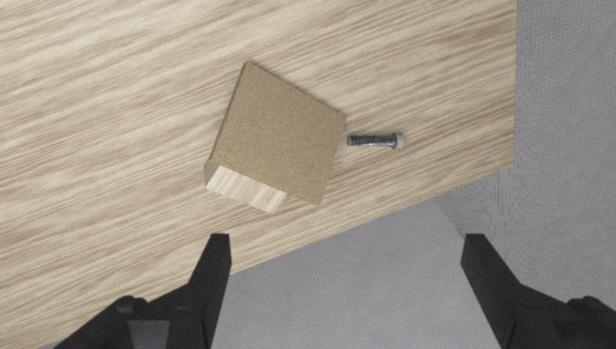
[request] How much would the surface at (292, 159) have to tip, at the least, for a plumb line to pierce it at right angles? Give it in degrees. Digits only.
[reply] 39
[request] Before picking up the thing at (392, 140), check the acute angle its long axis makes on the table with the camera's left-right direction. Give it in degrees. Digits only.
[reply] 8
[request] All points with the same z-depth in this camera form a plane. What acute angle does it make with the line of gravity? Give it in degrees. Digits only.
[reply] 52
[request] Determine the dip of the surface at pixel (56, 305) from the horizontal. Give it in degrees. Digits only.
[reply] 0
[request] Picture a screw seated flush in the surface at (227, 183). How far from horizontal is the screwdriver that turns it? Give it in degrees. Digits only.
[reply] 90
